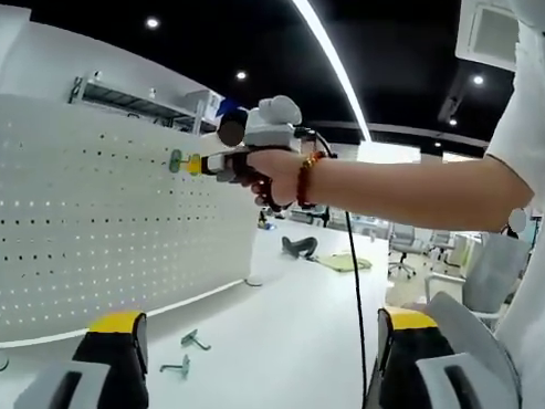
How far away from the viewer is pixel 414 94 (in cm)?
321.4

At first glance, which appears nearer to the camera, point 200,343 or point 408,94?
point 200,343

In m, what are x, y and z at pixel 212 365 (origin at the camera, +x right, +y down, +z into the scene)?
(-0.092, 0.259, 0.302)

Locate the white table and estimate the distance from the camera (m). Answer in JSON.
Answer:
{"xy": [275, 376], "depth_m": 0.300}

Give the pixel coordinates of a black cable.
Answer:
[356,273]

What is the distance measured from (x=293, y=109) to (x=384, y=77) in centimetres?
374.4

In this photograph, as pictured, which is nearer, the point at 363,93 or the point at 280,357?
the point at 280,357

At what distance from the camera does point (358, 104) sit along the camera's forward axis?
3510mm

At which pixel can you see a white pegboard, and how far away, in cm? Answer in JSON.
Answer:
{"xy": [87, 221], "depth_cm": 27.2}

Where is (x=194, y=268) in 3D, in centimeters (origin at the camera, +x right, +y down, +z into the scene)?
(-17.6, 14.4, 49.4)

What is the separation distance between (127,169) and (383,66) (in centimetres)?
361.8

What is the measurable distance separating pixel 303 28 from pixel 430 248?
475.4 cm

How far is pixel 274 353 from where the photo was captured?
14.28 inches

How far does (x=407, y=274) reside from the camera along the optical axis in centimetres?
323.9

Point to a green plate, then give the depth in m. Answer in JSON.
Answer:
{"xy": [176, 161], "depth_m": 0.407}

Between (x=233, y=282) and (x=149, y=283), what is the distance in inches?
11.52

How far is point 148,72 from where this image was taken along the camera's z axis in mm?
2477

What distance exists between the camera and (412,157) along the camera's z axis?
5178 mm

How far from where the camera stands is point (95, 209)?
282mm

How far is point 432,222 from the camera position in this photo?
20.8 centimetres

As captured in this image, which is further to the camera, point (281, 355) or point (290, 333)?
point (290, 333)
